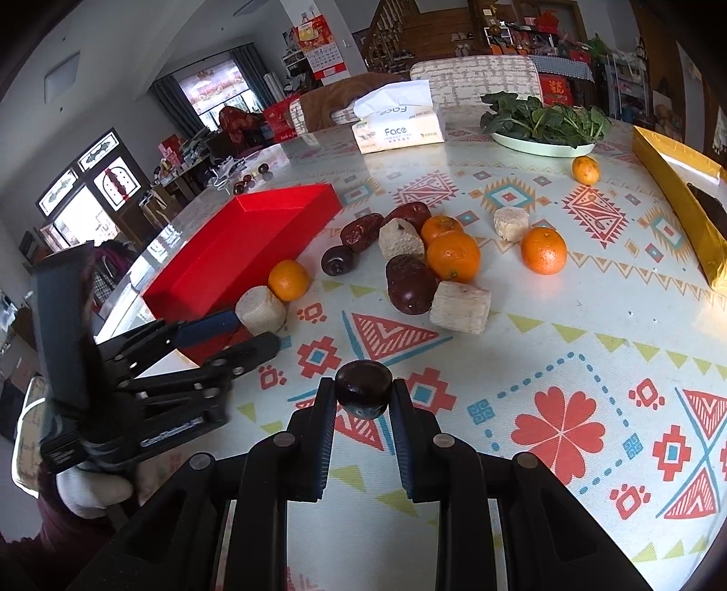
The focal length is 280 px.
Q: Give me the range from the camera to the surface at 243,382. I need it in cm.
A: Roughly 20.4 cm
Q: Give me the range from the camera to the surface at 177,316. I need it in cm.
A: Roughly 30.8 cm
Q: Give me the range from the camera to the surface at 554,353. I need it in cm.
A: Roughly 13.3 cm
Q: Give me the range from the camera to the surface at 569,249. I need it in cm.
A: Roughly 16.9 cm
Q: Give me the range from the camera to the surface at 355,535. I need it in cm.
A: Roughly 11.2 cm
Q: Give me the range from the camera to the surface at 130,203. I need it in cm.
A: Roughly 343.8 cm
